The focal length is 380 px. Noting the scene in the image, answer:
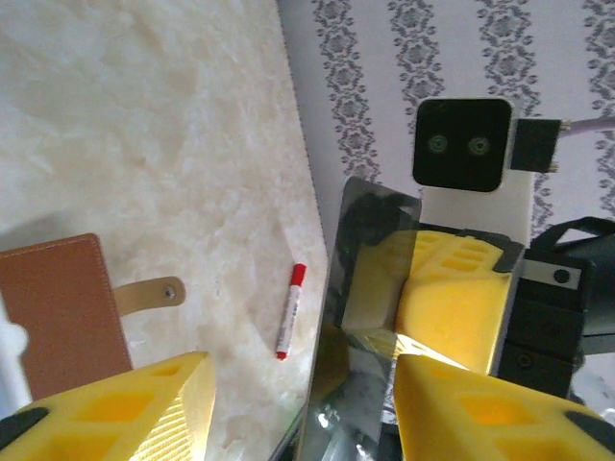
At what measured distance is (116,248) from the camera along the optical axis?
0.975ft

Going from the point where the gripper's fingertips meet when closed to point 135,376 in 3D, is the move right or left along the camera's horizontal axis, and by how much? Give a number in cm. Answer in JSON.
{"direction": "left", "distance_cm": 3.4}

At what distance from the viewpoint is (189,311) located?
1.183ft

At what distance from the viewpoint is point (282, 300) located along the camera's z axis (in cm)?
52.5

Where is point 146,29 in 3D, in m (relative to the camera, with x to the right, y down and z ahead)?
(-0.147, -0.195, 0.356)

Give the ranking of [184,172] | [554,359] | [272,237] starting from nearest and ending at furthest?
1. [554,359]
2. [184,172]
3. [272,237]

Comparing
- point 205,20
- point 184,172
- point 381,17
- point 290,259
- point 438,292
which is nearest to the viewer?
point 438,292

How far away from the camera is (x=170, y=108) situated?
0.373m

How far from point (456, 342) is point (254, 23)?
574mm

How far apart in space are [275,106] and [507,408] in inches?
22.44

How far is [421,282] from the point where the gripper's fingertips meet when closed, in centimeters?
4.3

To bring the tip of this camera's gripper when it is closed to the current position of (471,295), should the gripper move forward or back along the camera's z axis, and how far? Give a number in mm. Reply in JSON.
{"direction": "forward", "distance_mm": 18}

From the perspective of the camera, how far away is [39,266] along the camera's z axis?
22.7 centimetres

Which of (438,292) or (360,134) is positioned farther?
(360,134)

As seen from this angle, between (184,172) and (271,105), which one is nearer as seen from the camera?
(184,172)

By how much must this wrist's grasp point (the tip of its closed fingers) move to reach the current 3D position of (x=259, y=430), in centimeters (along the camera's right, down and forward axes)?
(-4.8, 19.4, 34.1)

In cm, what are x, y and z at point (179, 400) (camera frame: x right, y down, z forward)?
(-2.3, 3.1, 6.9)

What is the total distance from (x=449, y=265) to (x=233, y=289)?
33.0 centimetres

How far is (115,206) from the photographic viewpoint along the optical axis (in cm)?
30.1

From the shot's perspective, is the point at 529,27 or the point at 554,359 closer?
the point at 554,359

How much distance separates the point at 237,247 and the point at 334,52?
0.448m

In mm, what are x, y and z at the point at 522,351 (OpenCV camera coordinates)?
(93, 50, 157)

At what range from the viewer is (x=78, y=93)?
0.930 feet

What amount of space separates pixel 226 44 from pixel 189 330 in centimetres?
35.5

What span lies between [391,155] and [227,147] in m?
0.346

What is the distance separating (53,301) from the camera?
23.2cm

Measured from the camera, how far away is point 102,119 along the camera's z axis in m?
0.299
